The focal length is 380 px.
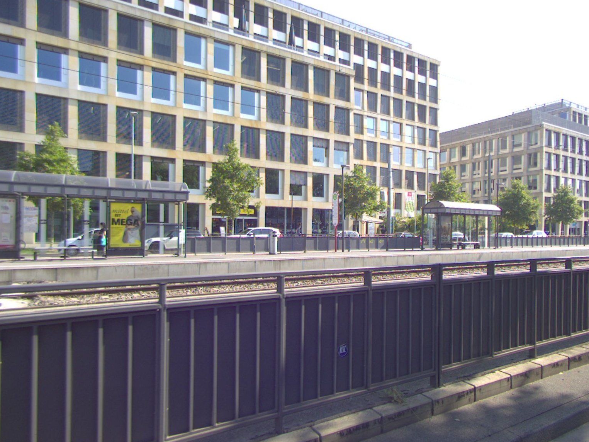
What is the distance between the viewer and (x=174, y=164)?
3421 cm

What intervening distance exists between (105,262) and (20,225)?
5032 mm

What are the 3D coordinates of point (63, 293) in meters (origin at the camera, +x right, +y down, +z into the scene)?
(-5.28, 1.60, 8.91)

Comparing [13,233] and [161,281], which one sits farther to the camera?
[13,233]

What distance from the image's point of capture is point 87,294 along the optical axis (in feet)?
29.0

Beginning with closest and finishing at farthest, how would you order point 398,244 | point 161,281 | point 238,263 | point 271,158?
1. point 161,281
2. point 238,263
3. point 398,244
4. point 271,158

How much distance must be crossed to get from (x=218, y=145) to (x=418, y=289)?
106 feet

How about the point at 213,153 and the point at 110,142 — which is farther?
the point at 213,153

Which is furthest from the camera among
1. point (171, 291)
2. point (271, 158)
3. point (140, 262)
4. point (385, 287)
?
point (271, 158)

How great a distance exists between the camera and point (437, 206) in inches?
899

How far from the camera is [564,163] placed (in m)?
67.5

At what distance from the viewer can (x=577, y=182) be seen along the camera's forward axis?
70.3 meters

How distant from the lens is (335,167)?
42581 mm

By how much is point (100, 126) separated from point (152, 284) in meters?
26.5

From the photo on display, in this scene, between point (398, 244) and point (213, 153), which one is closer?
point (398, 244)

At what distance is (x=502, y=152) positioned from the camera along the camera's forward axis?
69.3 m

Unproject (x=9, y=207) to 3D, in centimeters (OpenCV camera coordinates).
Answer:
(-1014, -47, 1397)

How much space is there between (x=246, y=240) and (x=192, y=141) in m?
19.8

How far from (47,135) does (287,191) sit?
21.5 m

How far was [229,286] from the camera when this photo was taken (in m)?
10.1

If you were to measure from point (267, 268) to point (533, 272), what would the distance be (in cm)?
849

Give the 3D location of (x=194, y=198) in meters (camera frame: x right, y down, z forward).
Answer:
(-9.13, -2.01, 35.06)

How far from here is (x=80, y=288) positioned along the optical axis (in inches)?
360
